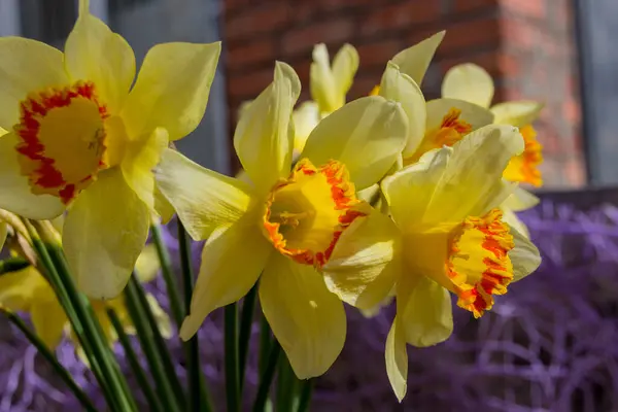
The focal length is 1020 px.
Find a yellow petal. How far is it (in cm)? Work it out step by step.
Location: (269, 130)
Endpoints: (259, 191), (284, 63)
Apparent span = sqrt((284 - 259)^2 + (191 - 63)^2) = 130 px
Actual span ≈ 3.8 cm
Depth = focal length * actual span / apparent span = 1020 * 3.8 / 130 = 29.8 cm
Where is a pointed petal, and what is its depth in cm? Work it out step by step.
Location: (105, 235)
Endpoints: (95, 298), (115, 168)
Apparent span = sqrt((115 - 95)^2 + (298 - 168)^2) = 132 px
Actual span ≈ 3.8 cm
Depth = focal length * actual span / apparent span = 1020 * 3.8 / 132 = 29.4 cm
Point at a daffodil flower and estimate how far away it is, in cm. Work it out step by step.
Location: (286, 214)
Endpoints: (293, 69), (296, 372)
Apparent span = sqrt((296 - 293)^2 + (372 - 69)^2) = 303 px
Actual span ≈ 8.8 cm
Depth = focal length * actual span / apparent span = 1020 * 8.8 / 303 = 29.6 cm
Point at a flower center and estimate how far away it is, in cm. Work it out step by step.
Location: (63, 139)
Endpoints: (55, 195), (71, 84)
Apparent span = sqrt((71 - 55)^2 + (195 - 84)^2) = 112 px
Actual span ≈ 3.3 cm
Depth = focal length * actual span / apparent span = 1020 * 3.3 / 112 = 30.1 cm
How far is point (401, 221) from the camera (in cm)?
30.4
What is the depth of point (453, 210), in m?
0.31
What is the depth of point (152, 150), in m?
0.29
